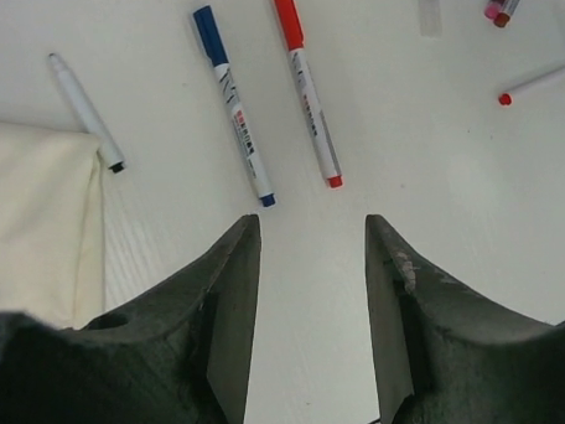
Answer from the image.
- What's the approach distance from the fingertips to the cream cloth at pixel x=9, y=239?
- 63 mm ahead.
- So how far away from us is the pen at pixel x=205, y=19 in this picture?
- Estimated at 316 mm.
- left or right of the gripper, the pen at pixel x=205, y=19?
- Easy: left.
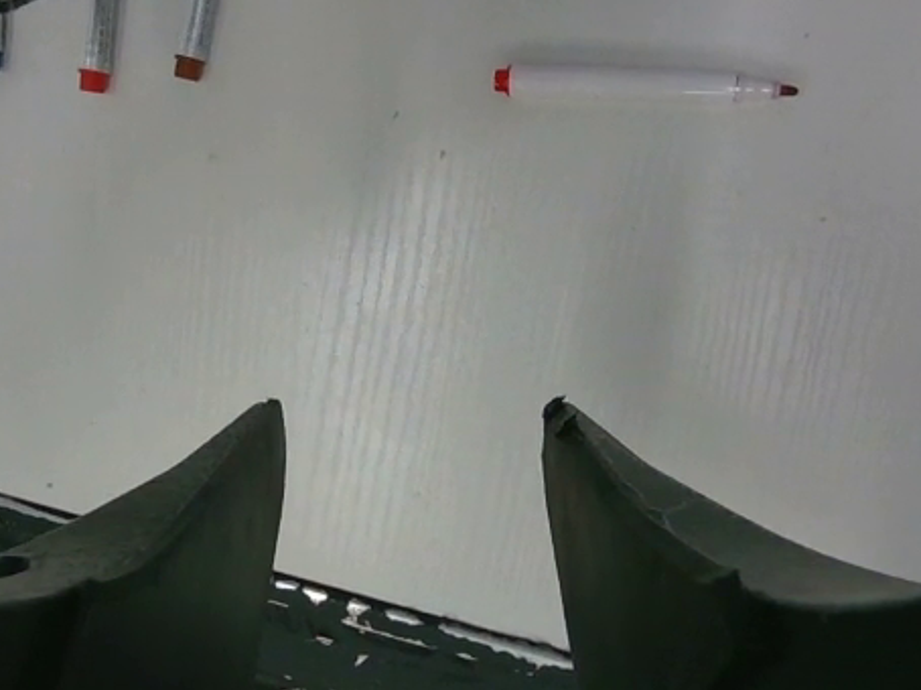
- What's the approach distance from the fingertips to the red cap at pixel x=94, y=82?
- 167 mm ahead.
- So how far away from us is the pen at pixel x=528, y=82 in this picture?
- Estimated at 244 mm.
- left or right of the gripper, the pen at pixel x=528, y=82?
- Easy: right.
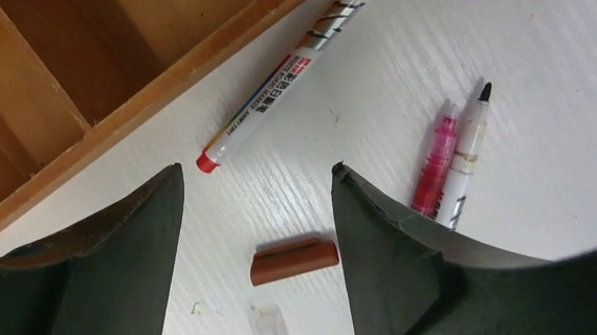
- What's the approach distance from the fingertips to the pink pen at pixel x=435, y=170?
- 9 mm ahead.
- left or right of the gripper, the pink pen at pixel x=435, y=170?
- Easy: right.
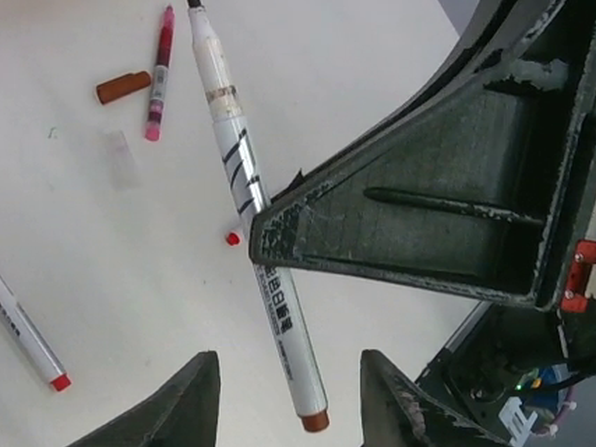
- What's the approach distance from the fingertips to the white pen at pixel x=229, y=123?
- 47 mm ahead.
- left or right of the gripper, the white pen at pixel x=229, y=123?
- Easy: left.
